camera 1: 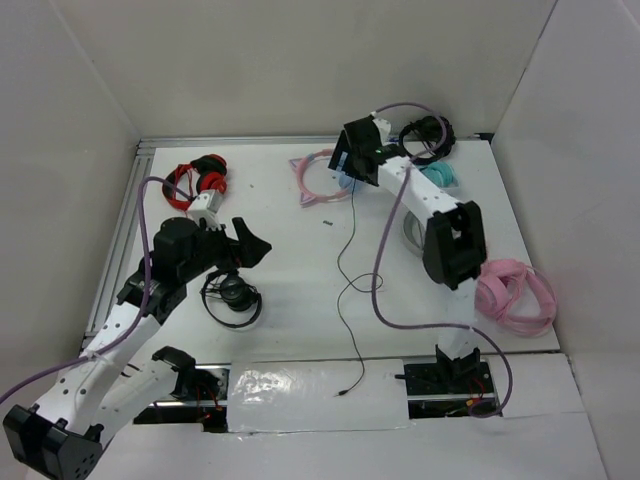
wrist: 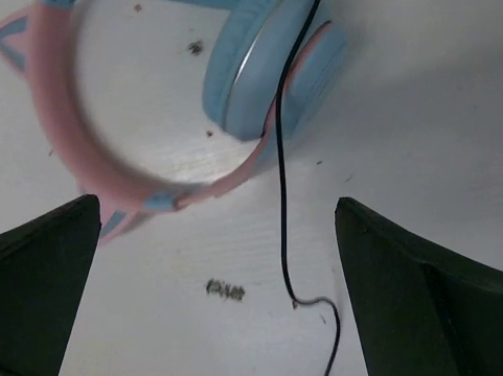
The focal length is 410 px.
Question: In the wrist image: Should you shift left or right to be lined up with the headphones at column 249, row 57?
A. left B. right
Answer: B

